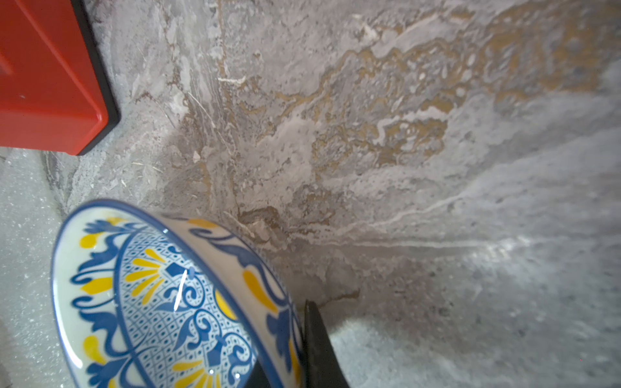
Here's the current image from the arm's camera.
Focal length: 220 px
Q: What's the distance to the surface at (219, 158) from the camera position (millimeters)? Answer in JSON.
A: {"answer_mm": 123}
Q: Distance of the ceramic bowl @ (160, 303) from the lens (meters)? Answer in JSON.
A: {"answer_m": 0.12}
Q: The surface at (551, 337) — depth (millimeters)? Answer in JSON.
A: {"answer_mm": 73}
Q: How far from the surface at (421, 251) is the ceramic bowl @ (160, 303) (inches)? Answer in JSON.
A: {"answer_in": 5}
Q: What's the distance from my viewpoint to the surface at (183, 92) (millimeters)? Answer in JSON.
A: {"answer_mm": 127}
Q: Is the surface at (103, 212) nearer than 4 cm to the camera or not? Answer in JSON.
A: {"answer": false}
